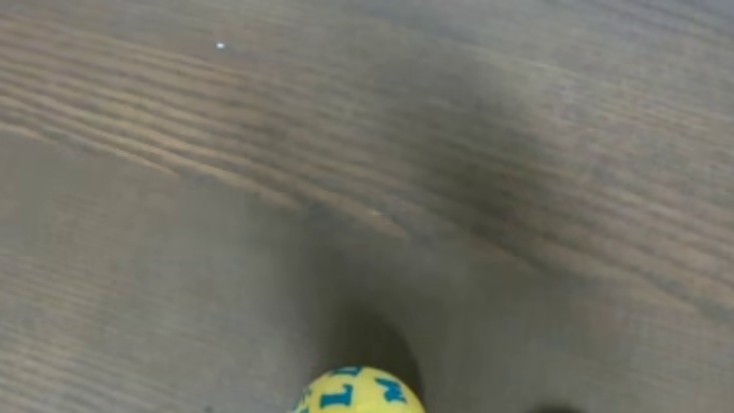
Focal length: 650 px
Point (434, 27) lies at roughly 0.42 m from the camera.
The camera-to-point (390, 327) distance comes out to 0.34 m.
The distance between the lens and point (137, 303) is 0.34 m.
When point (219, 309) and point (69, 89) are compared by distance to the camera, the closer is point (219, 309).
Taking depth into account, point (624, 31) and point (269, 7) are 0.23 m apart.
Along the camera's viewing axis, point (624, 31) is 0.42 m out.
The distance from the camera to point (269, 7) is 0.43 m.
